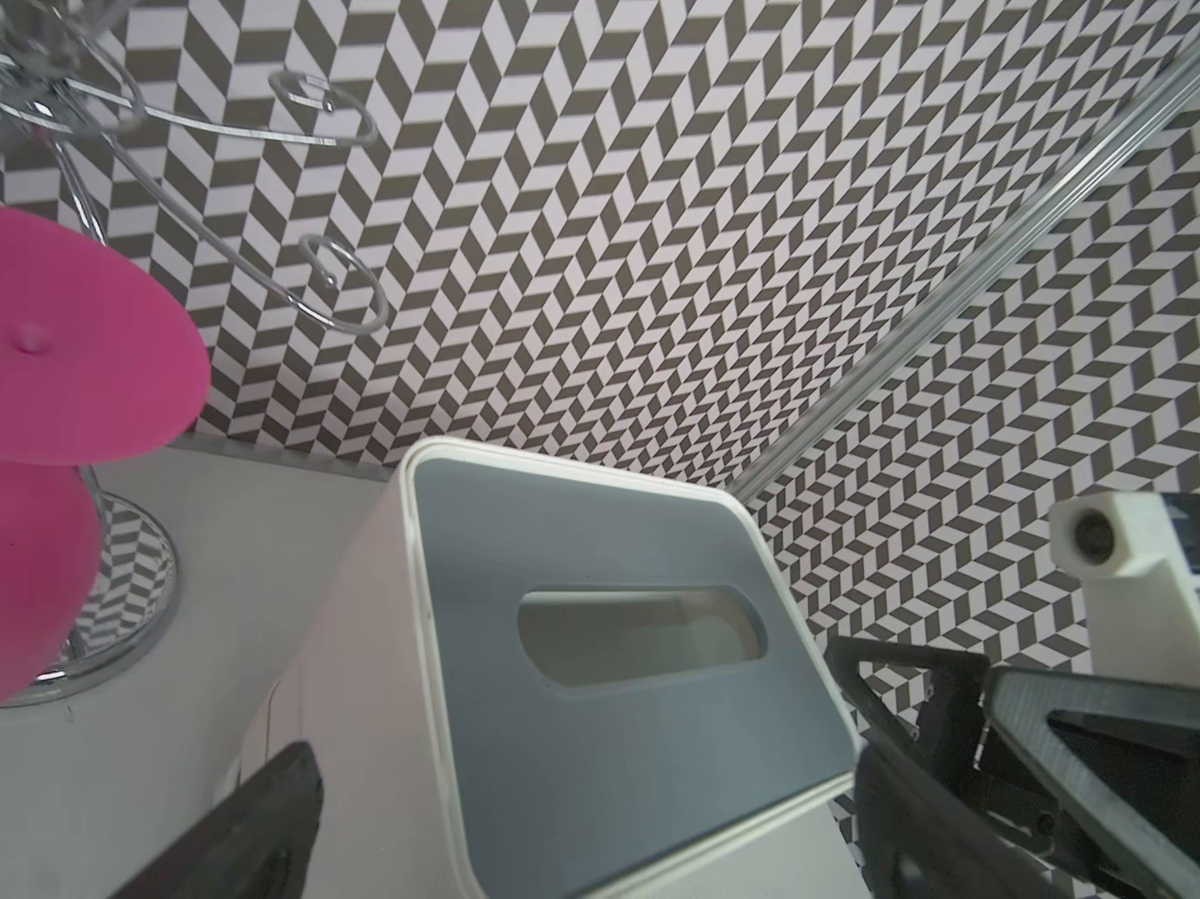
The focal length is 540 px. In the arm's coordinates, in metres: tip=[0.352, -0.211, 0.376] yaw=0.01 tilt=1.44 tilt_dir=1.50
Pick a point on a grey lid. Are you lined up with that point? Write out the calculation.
Grey lid: pixel (623, 729)
Going straight down, the gripper lands at: (449, 836)
Error right in the picture ≈ 0.050 m
Error up in the picture ≈ 0.035 m
Picture right, in the arm's axes = (cos(yaw), sin(yaw)) = (cos(0.01), sin(0.01)) = (1.000, 0.010)
Picture up, in the arm's axes = (-sin(yaw), cos(yaw)) = (-0.010, 1.000)
Move = error right × picture right + error up × picture up = 0.050 × (1.000, 0.010) + 0.035 × (-0.010, 1.000) = (0.050, 0.036) m
Goal = tip + move = (0.352, -0.211) + (0.050, 0.036) = (0.402, -0.175) m
Length of the move = √(0.050² + 0.036²) = 0.062 m
Lined up (within 0.02 m)? 0.062 ≥ 0.02, so no
